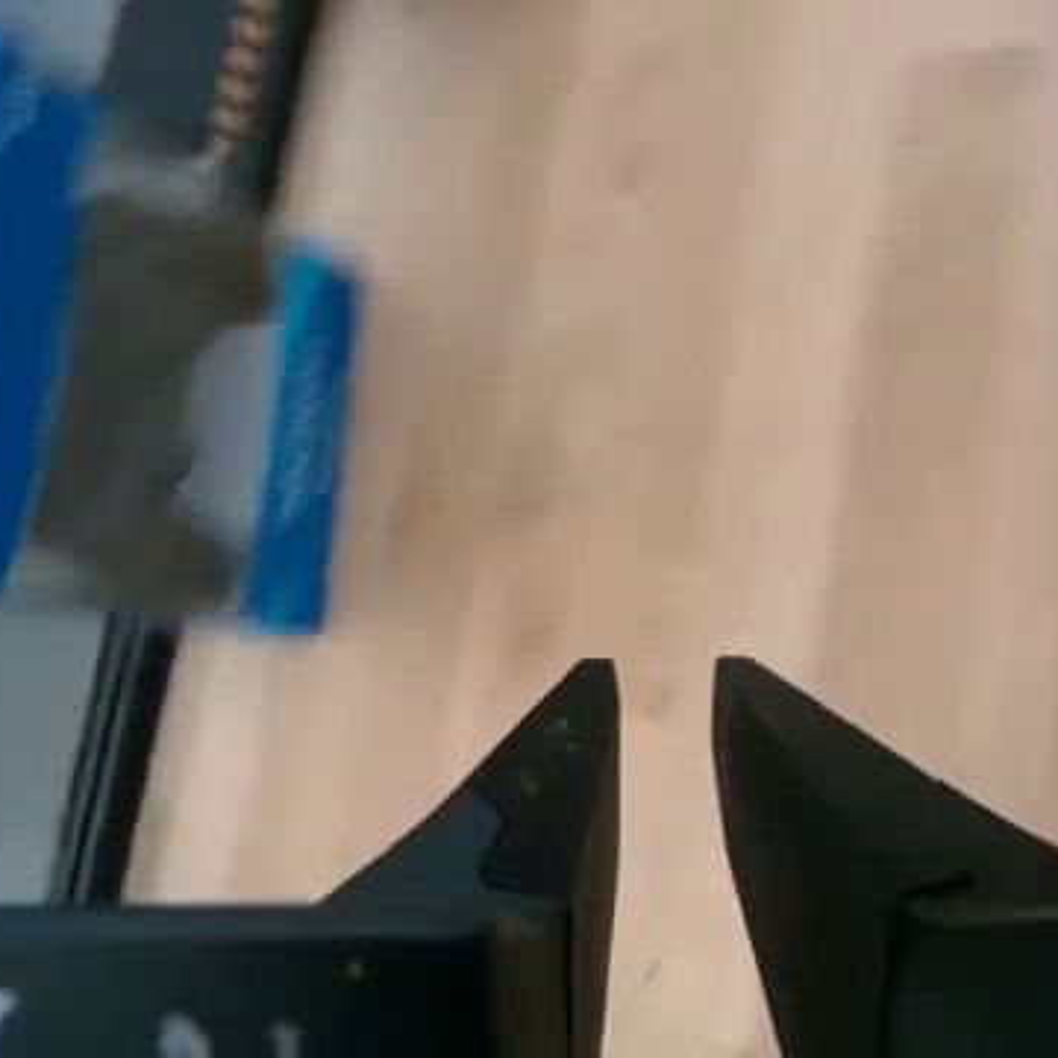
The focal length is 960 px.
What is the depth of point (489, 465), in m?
0.392
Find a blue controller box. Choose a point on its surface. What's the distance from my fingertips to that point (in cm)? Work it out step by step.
Where the fingertips would meet: at (663, 704), depth ≈ 11.0 cm
Blue controller box: at (60, 439), depth ≈ 31.0 cm
Forward = object depth − fingertip depth = 31.0 − 11.0 = 20.0 cm
Right of the fingertips ≈ -17.9 cm
Down from the fingertips ≈ -5.1 cm
Distance = √(forward² + right² + down²) = √(20.0² + (-17.9)² + (-5.1)²) = 27.3 cm
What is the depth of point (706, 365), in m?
0.356
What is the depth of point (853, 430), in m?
0.326
